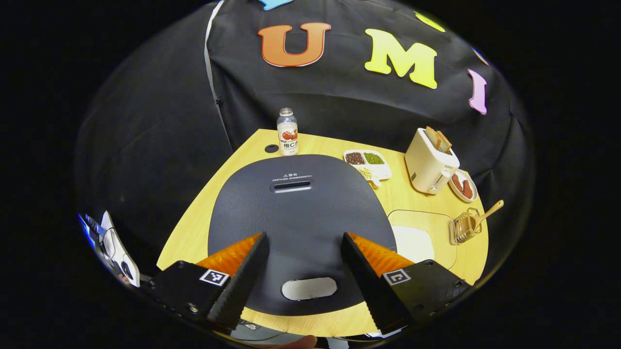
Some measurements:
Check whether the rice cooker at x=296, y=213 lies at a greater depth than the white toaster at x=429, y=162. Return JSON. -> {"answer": false}
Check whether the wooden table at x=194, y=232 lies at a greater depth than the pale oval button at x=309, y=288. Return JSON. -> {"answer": true}
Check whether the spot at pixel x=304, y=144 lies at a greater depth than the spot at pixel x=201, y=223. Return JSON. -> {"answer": true}
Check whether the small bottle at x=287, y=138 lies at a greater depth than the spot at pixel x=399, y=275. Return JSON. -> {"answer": true}
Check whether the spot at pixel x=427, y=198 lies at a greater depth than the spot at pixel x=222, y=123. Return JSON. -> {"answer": false}
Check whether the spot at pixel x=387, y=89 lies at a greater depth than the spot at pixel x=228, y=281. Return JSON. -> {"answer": true}
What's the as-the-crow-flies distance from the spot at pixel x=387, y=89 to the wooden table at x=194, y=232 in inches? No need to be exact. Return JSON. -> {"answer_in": 34}
